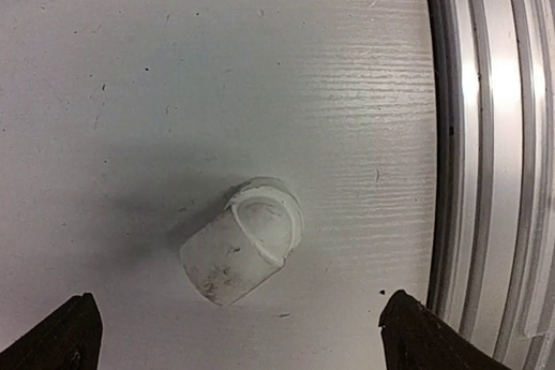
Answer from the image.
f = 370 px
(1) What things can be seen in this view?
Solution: A whitish cylindrical piece on a pale surface, metal rails, and two dark gripper fingertips.
(2) Measure how far the metal rail at [490, 117] sits above or below the gripper's centerline in the wrist view. Measure in meters. Use a full sentence.
Solution: In the wrist view, the vertical jog that puts the tool tip in line with the metal rail at [490, 117] is 0.024 m up.
(3) Still short of the fitting at [239, 252] after the jaws advance 0.05 m straight ahead? Return a boolean.
Solution: false
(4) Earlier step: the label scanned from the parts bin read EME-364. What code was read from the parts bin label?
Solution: EME-364
(5) Is it a move to the right to line the TCP up with the metal rail at [490, 117]? Return a boolean.
Solution: true
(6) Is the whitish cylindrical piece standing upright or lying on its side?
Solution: Lying on its side
(7) What is the remaining forward travel for the fingers to reach the metal rail at [490, 117]? Measure in meters. Use a full sentence.
Solution: The metal rail at [490, 117] lies ahead of the gripper tips, along the gripper axis, by 0.089 m.
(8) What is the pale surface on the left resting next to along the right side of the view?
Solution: Ridged metal rails
